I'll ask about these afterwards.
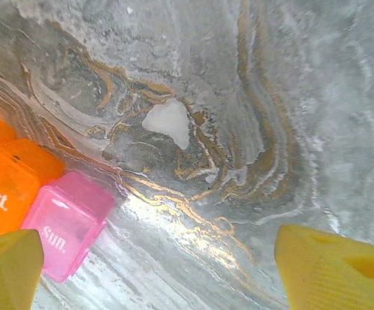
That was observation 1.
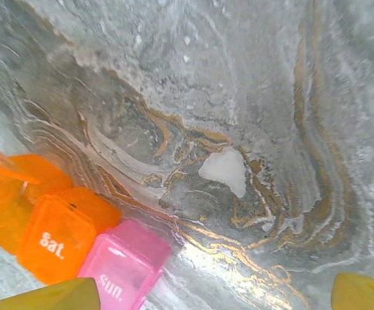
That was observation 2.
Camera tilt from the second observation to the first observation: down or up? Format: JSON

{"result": "down"}

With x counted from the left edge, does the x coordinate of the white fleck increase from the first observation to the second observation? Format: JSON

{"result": "yes"}

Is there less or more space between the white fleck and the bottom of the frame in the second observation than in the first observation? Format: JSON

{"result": "less"}

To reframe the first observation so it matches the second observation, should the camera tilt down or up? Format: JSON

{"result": "up"}

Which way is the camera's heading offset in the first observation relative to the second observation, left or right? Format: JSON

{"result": "right"}

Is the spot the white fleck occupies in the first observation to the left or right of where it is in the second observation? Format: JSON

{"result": "left"}

